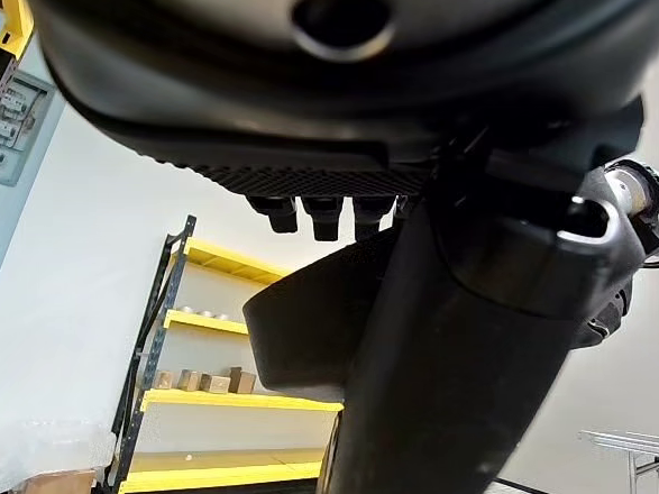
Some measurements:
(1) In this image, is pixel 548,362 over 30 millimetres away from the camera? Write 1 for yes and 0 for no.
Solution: 1
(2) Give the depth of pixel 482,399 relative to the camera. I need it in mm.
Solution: Roughly 65 millimetres from the viewpoint.
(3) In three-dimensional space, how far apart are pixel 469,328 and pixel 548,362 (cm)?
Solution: It comes to 1.7 centimetres.
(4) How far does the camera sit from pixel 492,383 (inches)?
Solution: Looks like 2.5 inches.
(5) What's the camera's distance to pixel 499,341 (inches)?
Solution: Close to 2.4 inches.
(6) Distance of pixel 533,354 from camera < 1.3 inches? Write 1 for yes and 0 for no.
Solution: 0
